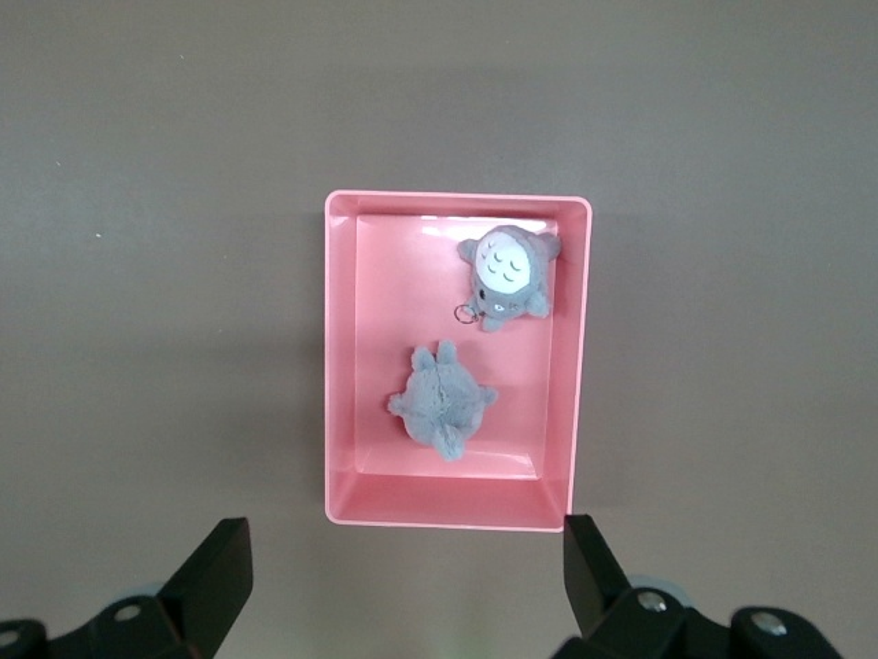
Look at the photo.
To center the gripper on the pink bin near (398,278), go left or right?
Confirmed: left.
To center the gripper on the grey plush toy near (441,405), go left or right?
Confirmed: right.
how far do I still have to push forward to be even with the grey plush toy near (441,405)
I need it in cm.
36.6 centimetres.
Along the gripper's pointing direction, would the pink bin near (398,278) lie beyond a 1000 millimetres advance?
no
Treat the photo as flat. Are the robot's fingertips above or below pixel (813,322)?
In the photo, the robot's fingertips are below pixel (813,322).
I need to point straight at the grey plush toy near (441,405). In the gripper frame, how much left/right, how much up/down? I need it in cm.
Shift 1.3 centimetres right and 5.7 centimetres down.
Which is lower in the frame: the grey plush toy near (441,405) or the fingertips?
In the frame, the fingertips appear lower than the grey plush toy near (441,405).
